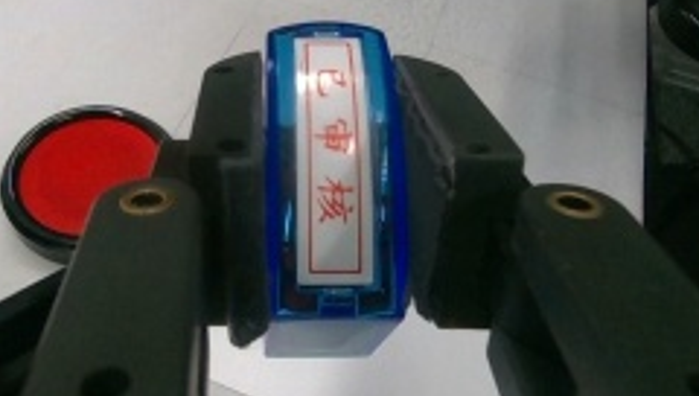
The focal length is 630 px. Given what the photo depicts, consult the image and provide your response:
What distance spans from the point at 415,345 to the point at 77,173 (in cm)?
14.3

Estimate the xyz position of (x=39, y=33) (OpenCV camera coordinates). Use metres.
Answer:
(-0.150, -0.080, 0.288)

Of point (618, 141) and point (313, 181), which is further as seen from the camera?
point (618, 141)

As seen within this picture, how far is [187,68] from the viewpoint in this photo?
0.290m

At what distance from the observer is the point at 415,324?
23.7cm

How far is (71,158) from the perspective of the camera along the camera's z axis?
23.8cm

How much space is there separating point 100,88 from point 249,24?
8.2cm

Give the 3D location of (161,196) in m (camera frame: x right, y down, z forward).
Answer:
(-0.023, 0.000, 0.076)

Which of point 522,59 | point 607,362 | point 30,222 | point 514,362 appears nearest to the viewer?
point 607,362

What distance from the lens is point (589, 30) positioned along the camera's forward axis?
35.0cm

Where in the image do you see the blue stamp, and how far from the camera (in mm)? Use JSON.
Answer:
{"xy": [330, 196], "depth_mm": 92}

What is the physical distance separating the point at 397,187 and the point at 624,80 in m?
0.277

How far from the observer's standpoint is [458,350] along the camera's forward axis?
23.4 centimetres

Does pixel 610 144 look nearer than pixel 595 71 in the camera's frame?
Yes

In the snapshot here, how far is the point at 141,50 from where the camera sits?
292mm

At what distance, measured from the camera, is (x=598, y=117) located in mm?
314

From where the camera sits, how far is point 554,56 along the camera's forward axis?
0.335m

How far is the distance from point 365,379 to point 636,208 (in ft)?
0.480
